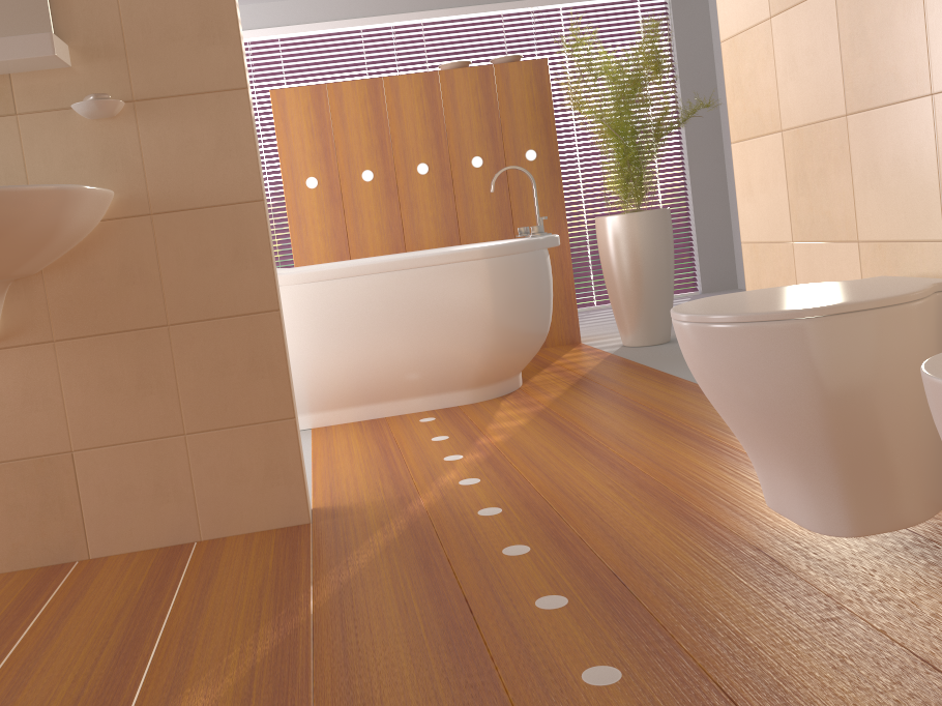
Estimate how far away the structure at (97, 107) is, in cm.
210.6
